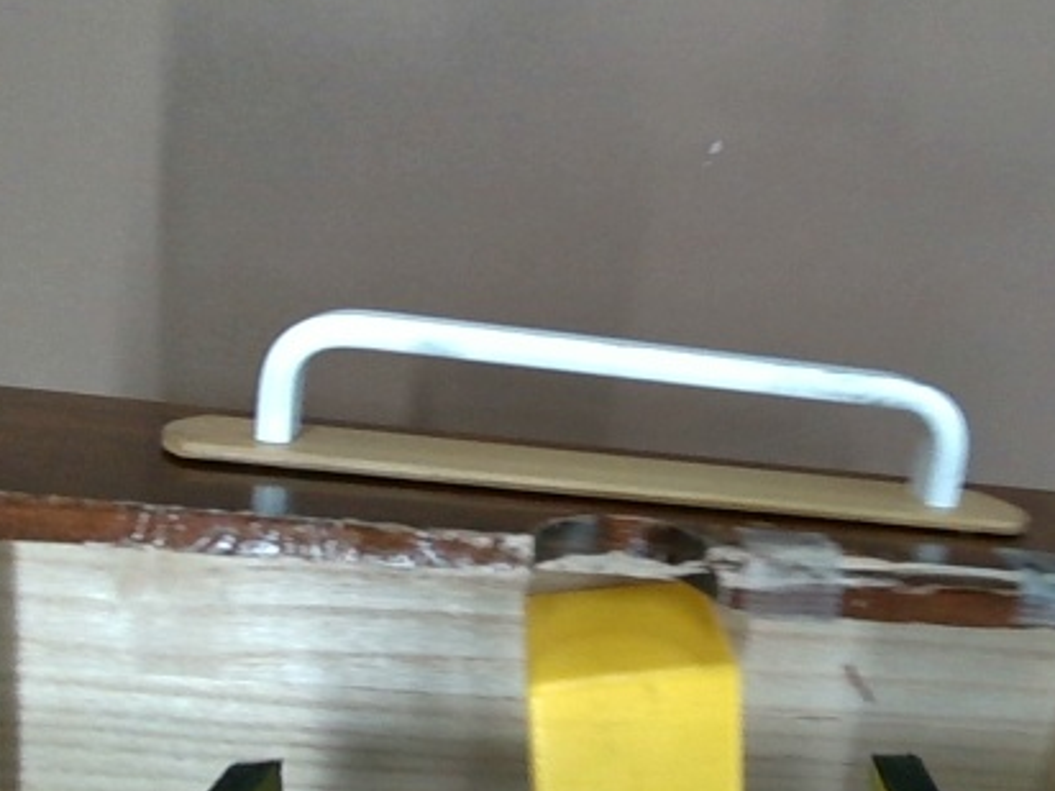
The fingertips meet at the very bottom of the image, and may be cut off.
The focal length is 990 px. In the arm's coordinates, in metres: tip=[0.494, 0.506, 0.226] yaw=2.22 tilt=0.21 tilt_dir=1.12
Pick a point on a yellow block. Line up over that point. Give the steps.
Yellow block: pixel (633, 671)
Spot straight below the gripper: (552, 398)
Offset right in the picture ≈ 0.014 m
Offset up in the picture ≈ -0.016 m
Picture right, in the arm's axes = (cos(yaw), sin(yaw)) = (cos(2.22), sin(2.22)) = (-0.605, 0.797)
Picture up, in the arm's axes = (-sin(yaw), cos(yaw)) = (-0.797, -0.605)
Move = offset right × picture right + offset up × picture up = 0.014 × (-0.605, 0.797) + (-0.016) × (-0.797, -0.605) = (0.004, 0.021) m
Target = tip + move = (0.494, 0.506) + (0.004, 0.021) = (0.498, 0.527) m
Distance to move = √(0.004² + 0.021²) = 0.021 m
Lined up before moving (within 0.02 m)? 0.021 ≥ 0.02, so no
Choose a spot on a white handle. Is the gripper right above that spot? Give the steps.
White handle: pixel (339, 331)
Spot straight below the gripper: (552, 398)
Offset right in the picture ≈ -0.047 m
Offset up in the picture ≈ 0.059 m
Picture right, in the arm's axes = (cos(yaw), sin(yaw)) = (cos(2.22), sin(2.22)) = (-0.605, 0.797)
Picture up, in the arm's axes = (-sin(yaw), cos(yaw)) = (-0.797, -0.605)
Move = offset right × picture right + offset up × picture up = -0.047 × (-0.605, 0.797) + 0.059 × (-0.797, -0.605) = (-0.019, -0.073) m
Target = tip + move = (0.494, 0.506) + (-0.019, -0.073) = (0.475, 0.433) m
Distance to move = √((-0.019)² + (-0.073)²) = 0.075 m
Lined up (within 0.02 m)? 0.075 ≥ 0.02, so no
